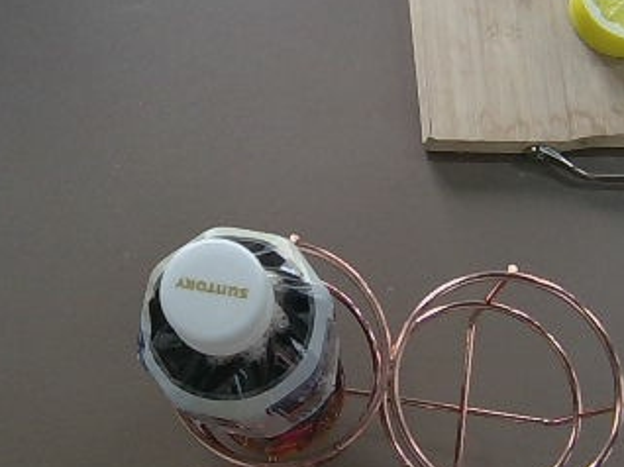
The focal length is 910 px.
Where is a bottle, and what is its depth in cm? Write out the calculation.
Location: (238, 318)
Edges: (171, 399), (324, 286)
Size in the image = √((324 − 171)² + (399 − 286)²) = 190 px
Real size ≈ 6.5 cm
Depth = focal length × real size / size in the image = 910 × 6.5 / 190 = 31.1 cm
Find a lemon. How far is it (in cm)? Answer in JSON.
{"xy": [621, 4], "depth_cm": 54.7}
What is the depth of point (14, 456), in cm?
44.2
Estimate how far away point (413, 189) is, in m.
0.521
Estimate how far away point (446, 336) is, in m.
0.490
